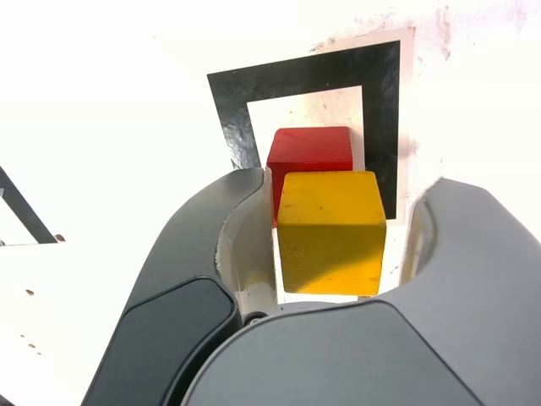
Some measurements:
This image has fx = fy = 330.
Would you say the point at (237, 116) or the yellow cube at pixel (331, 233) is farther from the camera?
The point at (237, 116).
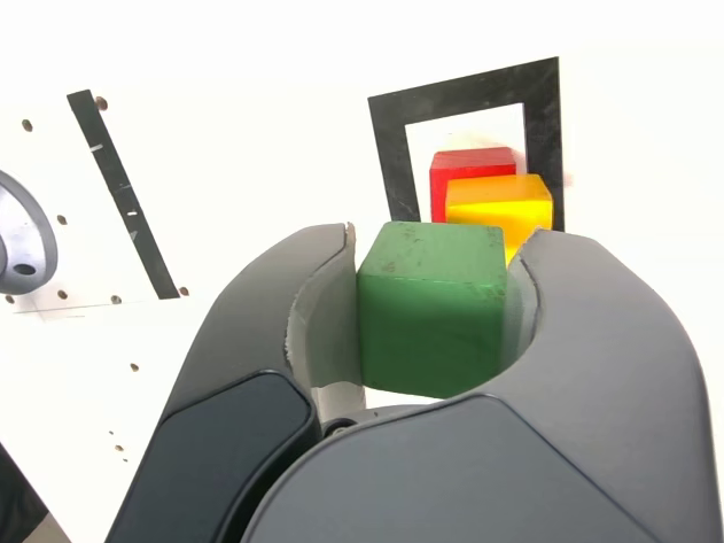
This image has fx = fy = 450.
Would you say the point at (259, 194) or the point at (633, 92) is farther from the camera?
The point at (259, 194).
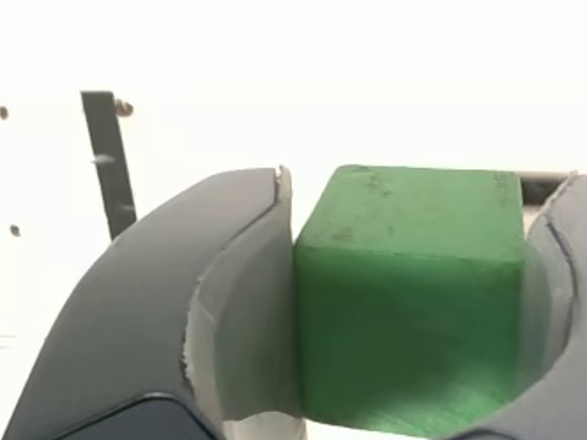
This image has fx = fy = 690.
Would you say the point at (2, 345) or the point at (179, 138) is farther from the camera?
The point at (2, 345).
